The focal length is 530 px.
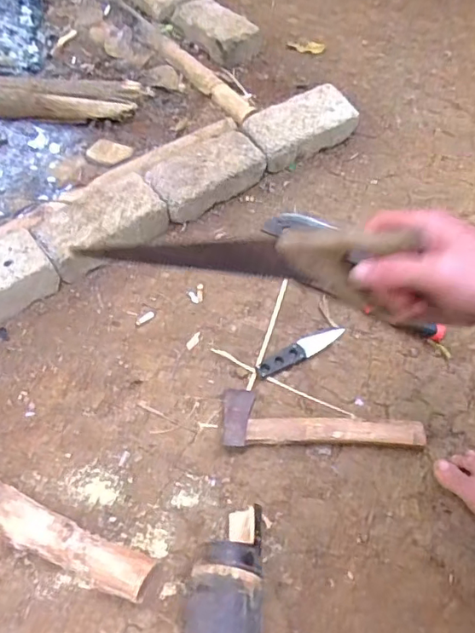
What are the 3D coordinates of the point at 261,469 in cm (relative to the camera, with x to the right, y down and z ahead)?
(3.2, 20.2, 72.0)

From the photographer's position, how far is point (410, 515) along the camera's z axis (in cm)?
67.6

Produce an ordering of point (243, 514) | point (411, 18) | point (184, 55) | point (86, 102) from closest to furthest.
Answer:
1. point (243, 514)
2. point (86, 102)
3. point (184, 55)
4. point (411, 18)

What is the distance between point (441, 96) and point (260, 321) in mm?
672

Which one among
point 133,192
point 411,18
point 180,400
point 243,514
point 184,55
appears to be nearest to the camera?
point 243,514

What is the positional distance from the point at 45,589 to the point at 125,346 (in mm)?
334

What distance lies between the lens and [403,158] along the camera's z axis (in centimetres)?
101.5

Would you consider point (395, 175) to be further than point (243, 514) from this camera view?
Yes

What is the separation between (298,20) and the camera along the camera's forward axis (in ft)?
4.323

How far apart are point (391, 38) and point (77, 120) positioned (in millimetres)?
763

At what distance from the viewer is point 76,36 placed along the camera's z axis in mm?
1220

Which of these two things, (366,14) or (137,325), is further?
(366,14)

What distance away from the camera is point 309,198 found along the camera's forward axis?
0.970 m

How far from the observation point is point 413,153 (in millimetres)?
1018

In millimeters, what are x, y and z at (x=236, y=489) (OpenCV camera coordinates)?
(-1, 225, 711)

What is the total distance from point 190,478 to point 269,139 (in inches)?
23.82

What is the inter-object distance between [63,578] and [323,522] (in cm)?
32.4

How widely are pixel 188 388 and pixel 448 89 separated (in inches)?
34.30

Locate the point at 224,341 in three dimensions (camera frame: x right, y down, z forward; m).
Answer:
(-0.019, 0.037, 0.830)

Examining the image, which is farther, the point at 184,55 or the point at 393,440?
the point at 184,55

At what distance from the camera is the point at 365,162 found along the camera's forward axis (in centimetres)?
101.3

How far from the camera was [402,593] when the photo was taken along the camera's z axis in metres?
0.635

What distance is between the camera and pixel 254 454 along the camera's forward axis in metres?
0.731
